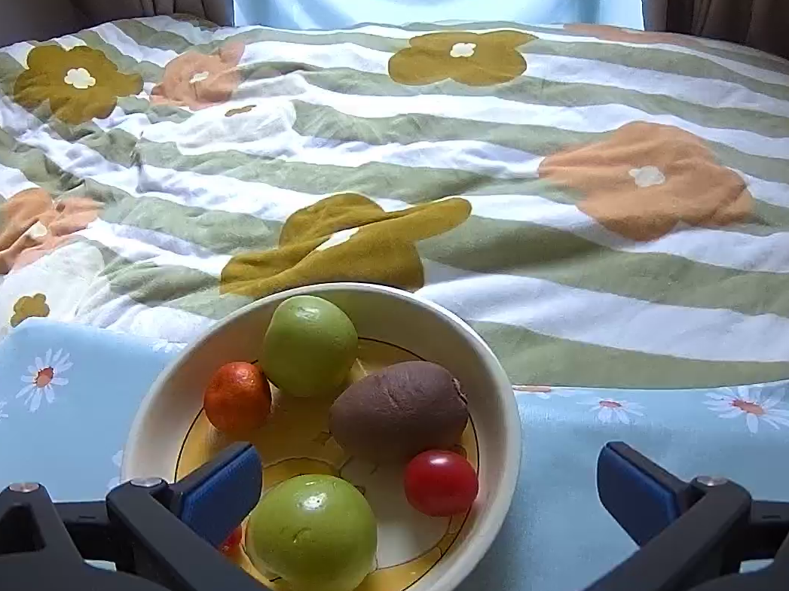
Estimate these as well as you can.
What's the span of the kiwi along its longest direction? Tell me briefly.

Around 6.5 cm, longest side.

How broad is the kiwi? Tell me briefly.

About 4.4 cm, judging by the image.

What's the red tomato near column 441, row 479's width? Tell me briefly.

3.2 cm wide.

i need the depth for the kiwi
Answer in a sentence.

Its depth is about 25.2 cm.

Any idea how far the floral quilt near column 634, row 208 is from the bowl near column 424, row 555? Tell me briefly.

roughly 53.2 cm

